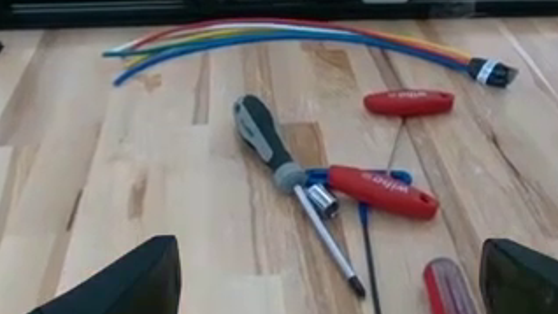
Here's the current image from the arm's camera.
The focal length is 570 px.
Pixel (399,60) vs pixel (307,232): how much deeper into the scene is the first? I need it in centimeters.
Answer:
The gap is 18.1 cm.
Is pixel (402,25) out past 50 cm from the camera?
Answer:
Yes.
Compute the norm of the vector from pixel (278,246) to pixel (128,162). I need it in centimeters.
Answer:
My estimate is 14.2 cm.
In this picture, how far from the camera is pixel (278,246)? I need it in centimeters.
Answer:
Pixel (278,246) sits about 36.8 cm away.
Does pixel (383,111) sit beyond the 60 cm mark from the camera?
Answer:
No.
Which of pixel (237,13) or pixel (128,162) is the shorter distance from the camera?
Answer:
Pixel (128,162).
If you measured straight from pixel (399,60) to pixel (237,13) with a ruler, what would you get? I need it in centimeters.
Answer:
Looks like 18.3 cm.
How long would a straight line from pixel (383,111) to pixel (307,232) be? I need it in centimeters.
Answer:
approx 15.4 cm
